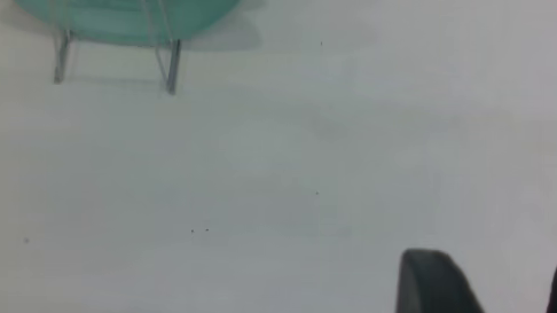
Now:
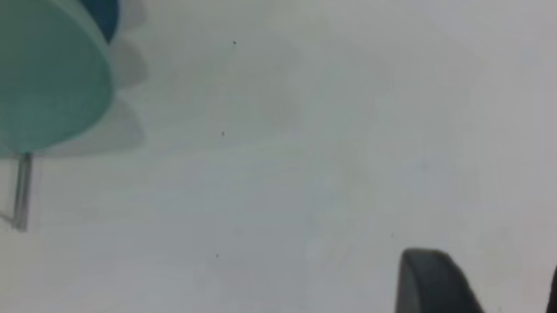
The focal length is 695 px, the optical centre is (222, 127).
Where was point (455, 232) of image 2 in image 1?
[505, 117]
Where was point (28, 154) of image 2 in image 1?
[179, 41]
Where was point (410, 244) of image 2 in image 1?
[468, 123]
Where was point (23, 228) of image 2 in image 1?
[172, 92]
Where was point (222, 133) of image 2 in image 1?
[321, 42]
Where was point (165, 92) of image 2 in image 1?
[279, 13]
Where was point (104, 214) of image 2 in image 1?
[231, 88]
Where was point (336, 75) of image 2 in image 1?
[411, 9]
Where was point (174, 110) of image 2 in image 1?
[285, 25]
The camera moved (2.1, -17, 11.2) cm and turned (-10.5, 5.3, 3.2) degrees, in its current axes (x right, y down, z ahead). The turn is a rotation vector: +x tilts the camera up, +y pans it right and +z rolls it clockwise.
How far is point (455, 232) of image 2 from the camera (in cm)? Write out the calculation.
Match in image 1: (505, 117)
Lens distortion: small
Without the rotation = (505, 117) rotated by (10.5, -5.3, -3.2) degrees = (433, -24)
Parallax in y = -24 - 232 = -256 px
Pixels from centre = -24 - 127 = -151 px
Depth = (focal length × move down - pixels from centre × move ahead) / parallax = (695 × (-17) - (-151) × 11.2) / (-256) = (-11815 - (-1691.2)) / (-256) = -10123.8 / (-256) = 39.5 cm
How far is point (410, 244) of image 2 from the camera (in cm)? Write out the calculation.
Match in image 1: (468, 123)
Lens distortion: small
Without the rotation = (468, 123) rotated by (10.5, -5.3, -3.2) degrees = (398, -16)
Parallax in y = -16 - 244 = -260 px
Pixels from centre = -16 - 127 = -143 px
Depth = (focal length × move down - pixels from centre × move ahead) / parallax = (695 × (-17) - (-143) × 11.2) / (-260) = (-11815 - (-1601.6)) / (-260) = -10213.4 / (-260) = 39.3 cm
